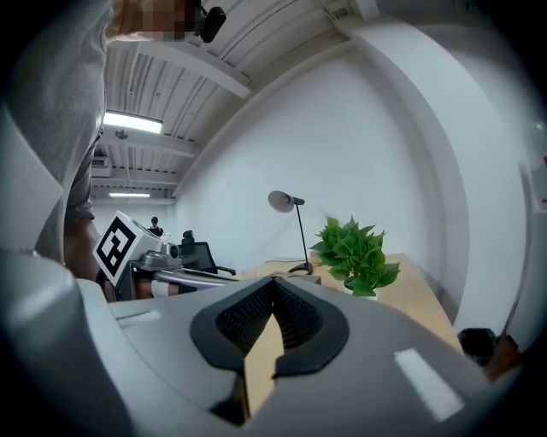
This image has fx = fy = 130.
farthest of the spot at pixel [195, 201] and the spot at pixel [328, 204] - the spot at pixel [195, 201]
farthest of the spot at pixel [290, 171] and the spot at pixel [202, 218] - the spot at pixel [202, 218]
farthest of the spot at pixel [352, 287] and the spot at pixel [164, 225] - the spot at pixel [164, 225]
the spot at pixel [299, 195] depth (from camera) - 40.6 inches
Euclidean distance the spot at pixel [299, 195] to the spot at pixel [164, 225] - 186.3 inches
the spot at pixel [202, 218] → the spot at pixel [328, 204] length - 85.5 inches
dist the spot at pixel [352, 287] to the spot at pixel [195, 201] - 112.6 inches
